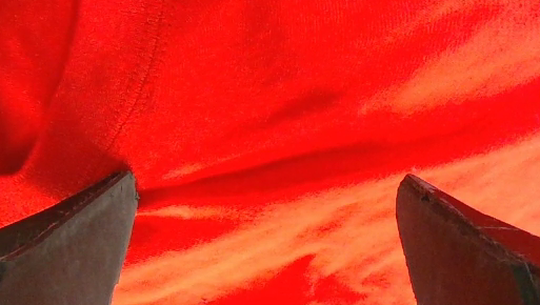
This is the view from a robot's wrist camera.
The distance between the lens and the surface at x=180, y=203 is 168 millimeters.
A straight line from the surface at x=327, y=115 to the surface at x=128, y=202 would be 74 millimeters long.
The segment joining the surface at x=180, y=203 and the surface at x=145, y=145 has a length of 30 millimeters.
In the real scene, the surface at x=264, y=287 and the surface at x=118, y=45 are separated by 139 millimeters, point to point.
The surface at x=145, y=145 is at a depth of 148 millimeters.
